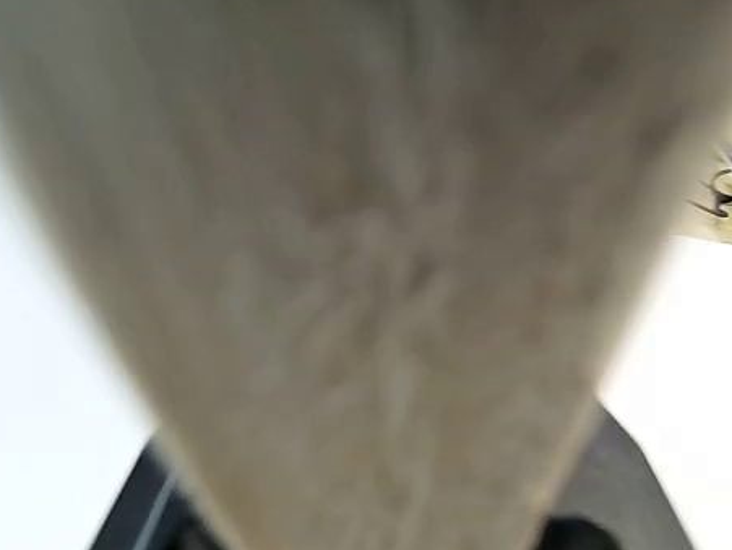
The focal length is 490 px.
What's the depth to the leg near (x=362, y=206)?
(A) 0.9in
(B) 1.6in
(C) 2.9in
B
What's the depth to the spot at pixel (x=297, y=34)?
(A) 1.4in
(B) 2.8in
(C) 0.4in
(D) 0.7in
A
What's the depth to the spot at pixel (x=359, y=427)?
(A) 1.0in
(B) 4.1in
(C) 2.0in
C
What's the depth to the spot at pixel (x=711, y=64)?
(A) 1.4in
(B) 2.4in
A
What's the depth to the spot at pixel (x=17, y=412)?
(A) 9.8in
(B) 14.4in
A
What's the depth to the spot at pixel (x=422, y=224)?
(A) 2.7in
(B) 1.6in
B
